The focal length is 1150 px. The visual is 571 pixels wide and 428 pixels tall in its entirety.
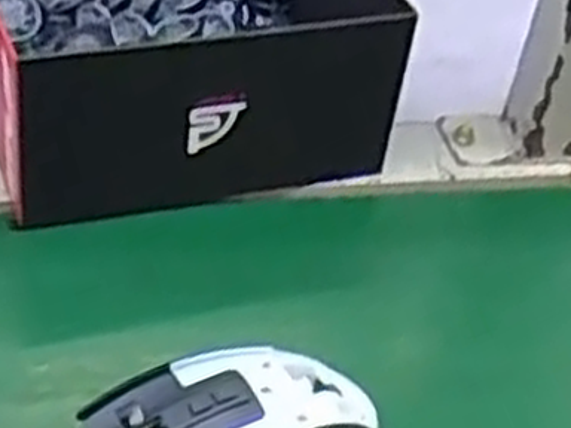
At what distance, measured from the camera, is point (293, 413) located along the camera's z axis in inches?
16.54

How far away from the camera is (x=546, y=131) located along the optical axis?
60.1cm

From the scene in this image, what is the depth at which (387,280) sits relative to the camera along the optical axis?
24.05 inches

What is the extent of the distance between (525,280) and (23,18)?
283mm

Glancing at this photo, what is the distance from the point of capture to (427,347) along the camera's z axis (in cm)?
59.6

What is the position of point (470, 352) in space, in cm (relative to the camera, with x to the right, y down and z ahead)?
(9.3, 7.1, 59.5)

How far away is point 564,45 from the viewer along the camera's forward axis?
572mm

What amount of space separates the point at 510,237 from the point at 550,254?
22 millimetres

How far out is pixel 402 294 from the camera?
608mm

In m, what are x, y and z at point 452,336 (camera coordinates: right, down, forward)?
(0.084, 0.063, 0.597)

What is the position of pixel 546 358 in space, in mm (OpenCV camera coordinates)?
(129, 73, 593)

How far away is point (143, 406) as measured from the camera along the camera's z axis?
424 mm

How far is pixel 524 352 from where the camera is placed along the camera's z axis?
59.3cm

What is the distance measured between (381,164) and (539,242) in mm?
93

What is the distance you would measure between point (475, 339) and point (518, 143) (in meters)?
0.104

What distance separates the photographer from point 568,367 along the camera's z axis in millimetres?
593
